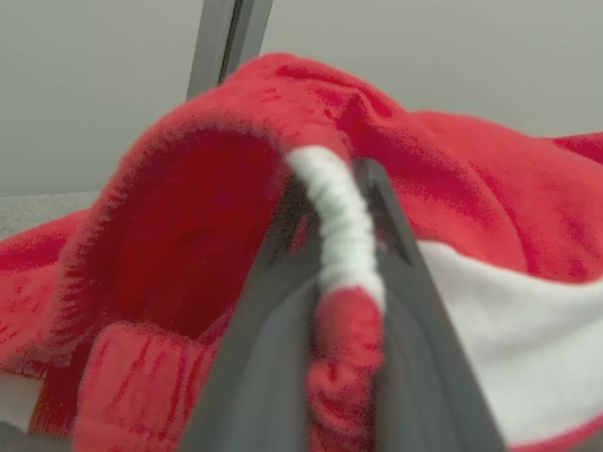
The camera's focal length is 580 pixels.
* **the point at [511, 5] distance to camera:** 582 mm
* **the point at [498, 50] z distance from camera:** 620 mm
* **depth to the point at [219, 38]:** 506 mm
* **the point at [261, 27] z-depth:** 516 mm
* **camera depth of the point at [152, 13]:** 469 mm
